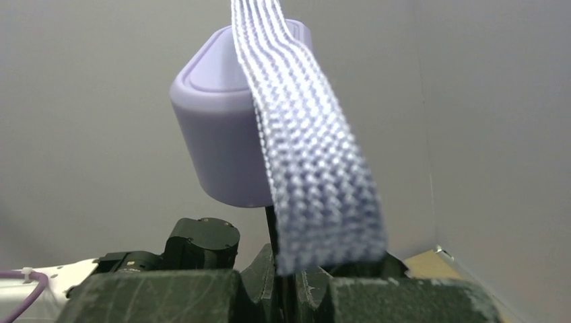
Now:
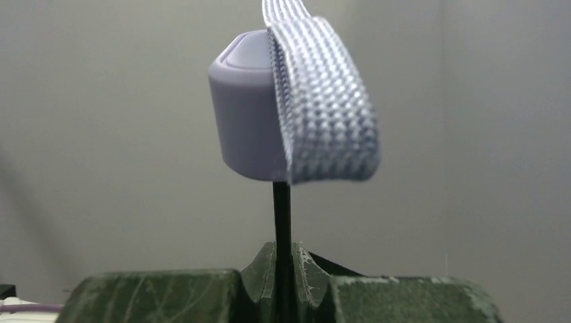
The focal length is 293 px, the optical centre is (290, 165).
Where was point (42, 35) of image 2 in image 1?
out of view
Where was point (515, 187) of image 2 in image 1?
[495, 83]
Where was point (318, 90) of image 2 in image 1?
moved
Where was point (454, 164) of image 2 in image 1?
[430, 73]
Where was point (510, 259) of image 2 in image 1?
[494, 166]
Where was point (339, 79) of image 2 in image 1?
moved
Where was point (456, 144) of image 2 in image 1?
[430, 48]
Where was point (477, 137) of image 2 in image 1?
[451, 34]
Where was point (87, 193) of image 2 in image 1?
[26, 162]
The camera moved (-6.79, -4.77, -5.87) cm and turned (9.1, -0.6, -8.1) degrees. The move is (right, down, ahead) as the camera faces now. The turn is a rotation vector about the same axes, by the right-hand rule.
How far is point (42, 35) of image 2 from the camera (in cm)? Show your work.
Same point in image 1: out of view, so can't triangulate
Depth by eye ≈ 54.2 cm
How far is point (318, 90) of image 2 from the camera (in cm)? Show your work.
Same point in image 1: it moved, so can't triangulate
Depth by eye ≈ 6.9 cm
